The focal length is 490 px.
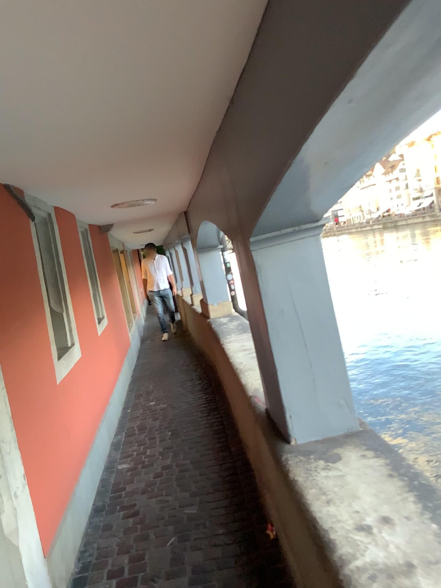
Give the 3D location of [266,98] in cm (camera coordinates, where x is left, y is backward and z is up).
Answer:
(-11, -119, 46)

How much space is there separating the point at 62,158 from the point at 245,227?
2.87 feet

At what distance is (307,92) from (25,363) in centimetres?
198

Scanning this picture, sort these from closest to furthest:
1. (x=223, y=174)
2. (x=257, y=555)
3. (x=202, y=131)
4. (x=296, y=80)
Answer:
(x=296, y=80) → (x=202, y=131) → (x=223, y=174) → (x=257, y=555)

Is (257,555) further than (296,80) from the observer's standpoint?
Yes

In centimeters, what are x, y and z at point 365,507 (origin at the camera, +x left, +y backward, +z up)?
(-43, -145, -66)

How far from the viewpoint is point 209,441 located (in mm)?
3875

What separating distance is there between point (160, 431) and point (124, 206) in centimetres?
199

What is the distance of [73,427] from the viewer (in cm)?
309

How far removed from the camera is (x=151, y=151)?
2.25 metres

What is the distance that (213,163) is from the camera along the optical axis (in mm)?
2336

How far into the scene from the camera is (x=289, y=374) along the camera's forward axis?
2021 mm

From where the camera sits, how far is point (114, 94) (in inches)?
55.5

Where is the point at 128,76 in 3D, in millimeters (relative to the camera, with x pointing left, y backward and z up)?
(240, -1287, 560)

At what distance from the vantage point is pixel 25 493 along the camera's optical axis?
2.02 meters

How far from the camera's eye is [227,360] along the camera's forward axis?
13.4 feet

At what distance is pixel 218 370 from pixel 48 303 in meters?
1.60

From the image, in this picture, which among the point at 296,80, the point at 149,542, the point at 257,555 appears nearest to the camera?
the point at 296,80

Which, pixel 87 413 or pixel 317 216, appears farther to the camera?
pixel 87 413

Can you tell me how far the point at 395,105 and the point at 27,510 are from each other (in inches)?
79.2

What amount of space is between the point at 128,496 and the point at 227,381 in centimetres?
112

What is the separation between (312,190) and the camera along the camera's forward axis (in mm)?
1451
